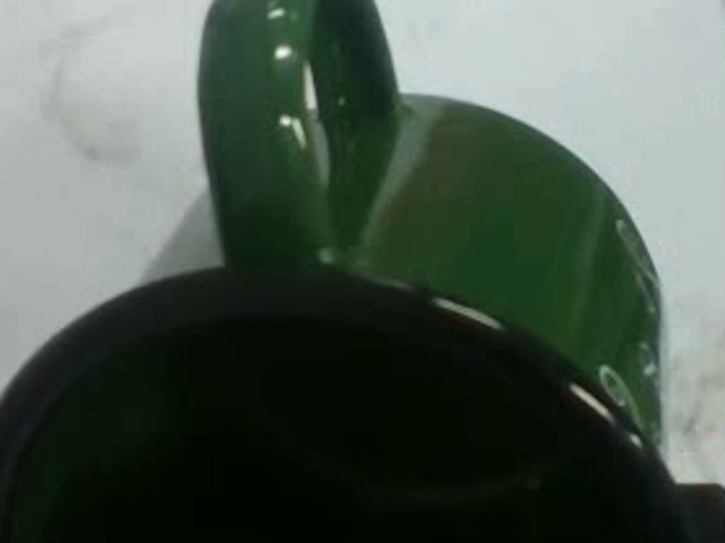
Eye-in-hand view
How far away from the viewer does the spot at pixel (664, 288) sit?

Roughly 329 millimetres

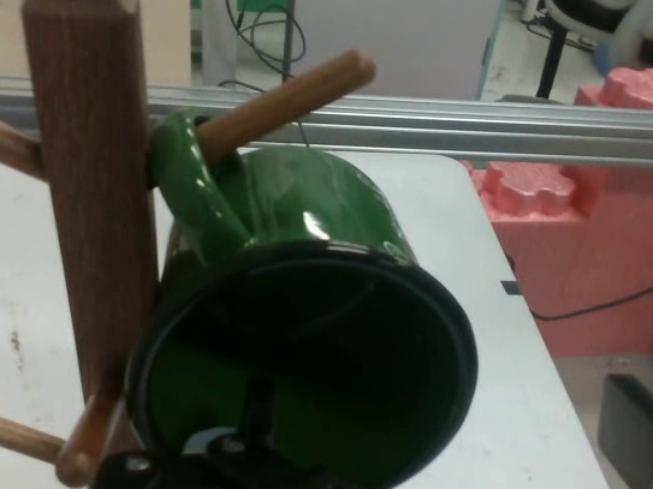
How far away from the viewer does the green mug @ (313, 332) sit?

Roughly 248 millimetres

